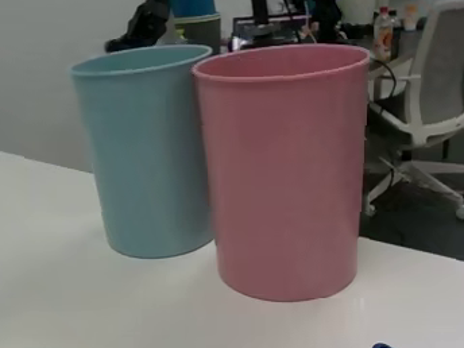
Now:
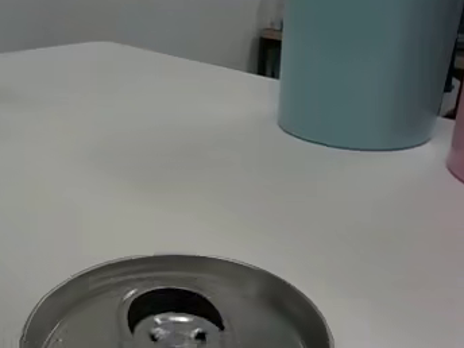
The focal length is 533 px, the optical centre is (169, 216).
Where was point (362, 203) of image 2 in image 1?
[144, 314]
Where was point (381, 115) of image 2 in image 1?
[168, 232]
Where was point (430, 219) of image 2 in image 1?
[186, 322]
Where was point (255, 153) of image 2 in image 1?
[81, 275]
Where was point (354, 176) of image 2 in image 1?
[147, 287]
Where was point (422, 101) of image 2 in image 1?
[197, 216]
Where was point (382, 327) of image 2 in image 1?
out of view
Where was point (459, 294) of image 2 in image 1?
out of view
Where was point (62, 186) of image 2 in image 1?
out of view
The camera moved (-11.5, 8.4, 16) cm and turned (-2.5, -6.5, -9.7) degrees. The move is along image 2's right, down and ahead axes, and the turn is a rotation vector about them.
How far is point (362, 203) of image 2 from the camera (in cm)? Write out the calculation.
Match in image 1: (144, 314)
Lens distortion: small
With the camera's turn undone = (144, 314) rotated by (2.5, 6.5, 9.7) degrees = (190, 290)
Parallax in x = 190 - 362 = -172 px
Pixels from centre = 190 - 169 = 21 px
Depth = (focal length * move right - pixels from centre * move ahead) / parallax = (533 * (-11.5) - 21 * 16) / (-172) = (-6129.5 - 336) / (-172) = -6465.5 / (-172) = 37.6 cm
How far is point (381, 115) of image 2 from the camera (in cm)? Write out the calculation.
Match in image 1: (168, 232)
Lens distortion: small
With the camera's turn undone = (168, 232) rotated by (2.5, 6.5, 9.7) degrees = (228, 214)
Parallax in x = 228 - 381 = -153 px
Pixels from centre = 228 - 169 = 59 px
Depth = (focal length * move right - pixels from centre * move ahead) / parallax = (533 * (-11.5) - 59 * 16) / (-153) = (-6129.5 - 944) / (-153) = -7073.5 / (-153) = 46.2 cm
